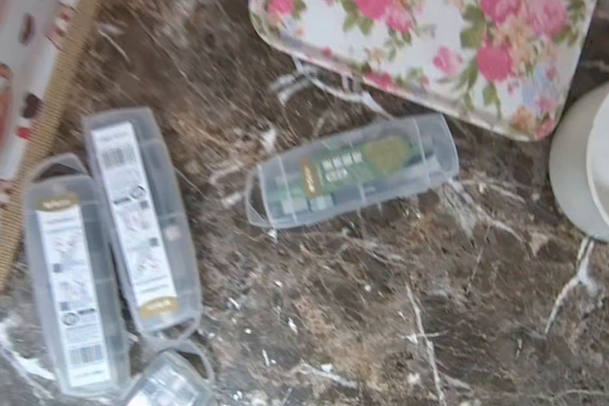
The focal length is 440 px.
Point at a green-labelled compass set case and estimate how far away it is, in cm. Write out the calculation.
Pixel: (354, 169)
Endpoints: (244, 202), (453, 141)
Span in the image = √((453 - 244)² + (202 - 141)²) = 218 px
Physical span ≈ 14.2 cm
Depth = focal length × physical span / span in the image = 440 × 14.2 / 218 = 28.7 cm
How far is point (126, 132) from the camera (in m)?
0.27
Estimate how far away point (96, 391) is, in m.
0.27
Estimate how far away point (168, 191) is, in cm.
27.4
